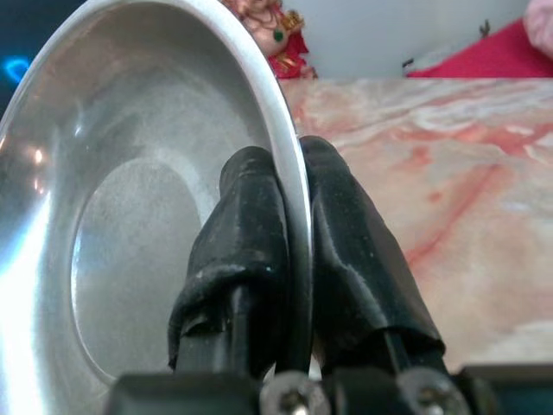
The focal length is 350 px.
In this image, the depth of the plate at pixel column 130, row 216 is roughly 5.6 inches.
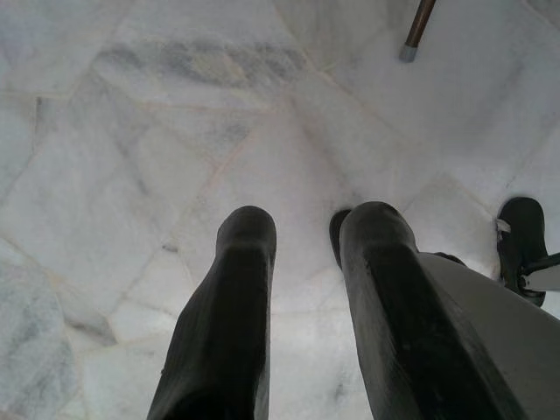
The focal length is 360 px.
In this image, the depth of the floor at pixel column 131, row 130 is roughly 25.2 inches.
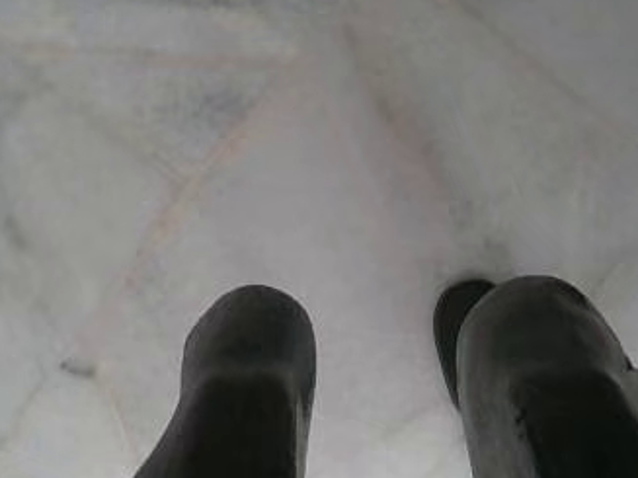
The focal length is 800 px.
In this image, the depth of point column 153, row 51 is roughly 24.8 inches.
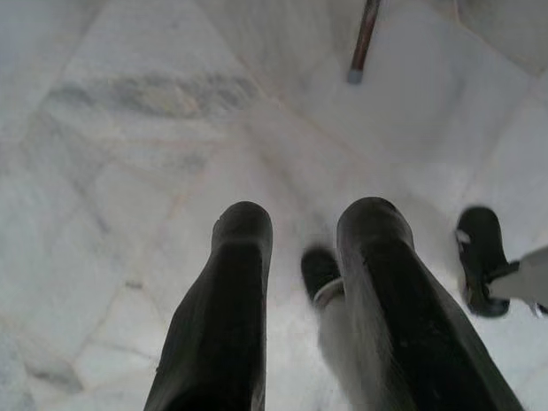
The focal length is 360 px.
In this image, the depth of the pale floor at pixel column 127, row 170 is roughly 25.0 inches.
